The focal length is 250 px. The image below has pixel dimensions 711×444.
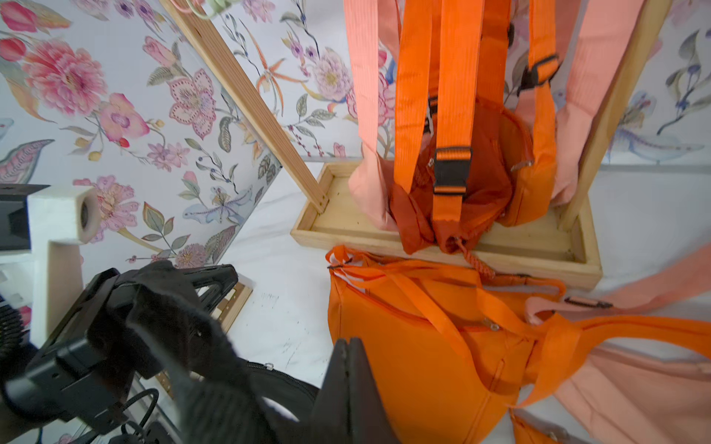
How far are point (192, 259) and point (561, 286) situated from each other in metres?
0.880

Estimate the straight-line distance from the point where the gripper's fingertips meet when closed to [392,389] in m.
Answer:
0.335

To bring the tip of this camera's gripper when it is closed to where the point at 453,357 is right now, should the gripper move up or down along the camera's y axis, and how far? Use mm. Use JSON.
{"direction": "down", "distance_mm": 139}

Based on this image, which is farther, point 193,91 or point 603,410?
point 193,91

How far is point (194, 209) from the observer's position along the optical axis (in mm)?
742

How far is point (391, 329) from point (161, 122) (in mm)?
725

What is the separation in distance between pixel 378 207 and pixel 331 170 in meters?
0.368

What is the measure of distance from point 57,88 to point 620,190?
1089 mm

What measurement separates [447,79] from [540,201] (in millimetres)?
196

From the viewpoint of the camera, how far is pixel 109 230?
1.938 feet

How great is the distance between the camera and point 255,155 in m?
0.892

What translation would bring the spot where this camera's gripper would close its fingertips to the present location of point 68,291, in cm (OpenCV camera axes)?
(-17.7, -0.4, 6.2)

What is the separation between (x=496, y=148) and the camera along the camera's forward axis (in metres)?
0.406

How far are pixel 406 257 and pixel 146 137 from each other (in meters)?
0.686

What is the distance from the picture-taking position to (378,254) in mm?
517

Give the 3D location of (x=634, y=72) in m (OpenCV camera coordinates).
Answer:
(0.284, -0.129, 0.244)

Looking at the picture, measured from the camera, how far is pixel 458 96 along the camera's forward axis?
0.887ft

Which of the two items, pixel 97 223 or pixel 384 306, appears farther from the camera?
pixel 384 306

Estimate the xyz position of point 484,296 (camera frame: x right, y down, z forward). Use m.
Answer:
(0.183, 0.103, 0.330)

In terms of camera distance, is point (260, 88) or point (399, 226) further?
point (260, 88)

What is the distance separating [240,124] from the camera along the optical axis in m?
0.826

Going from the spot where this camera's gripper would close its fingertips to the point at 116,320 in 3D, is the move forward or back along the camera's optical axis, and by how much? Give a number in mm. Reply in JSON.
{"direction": "forward", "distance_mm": 65}

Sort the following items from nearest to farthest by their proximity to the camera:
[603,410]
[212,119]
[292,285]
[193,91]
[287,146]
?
[603,410] → [287,146] → [292,285] → [193,91] → [212,119]

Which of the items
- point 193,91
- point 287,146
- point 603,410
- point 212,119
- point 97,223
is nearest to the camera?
point 97,223

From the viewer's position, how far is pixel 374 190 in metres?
0.378

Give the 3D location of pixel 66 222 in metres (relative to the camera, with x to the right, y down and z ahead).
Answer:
(-0.160, 0.006, 0.141)

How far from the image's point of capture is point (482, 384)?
1.002ft
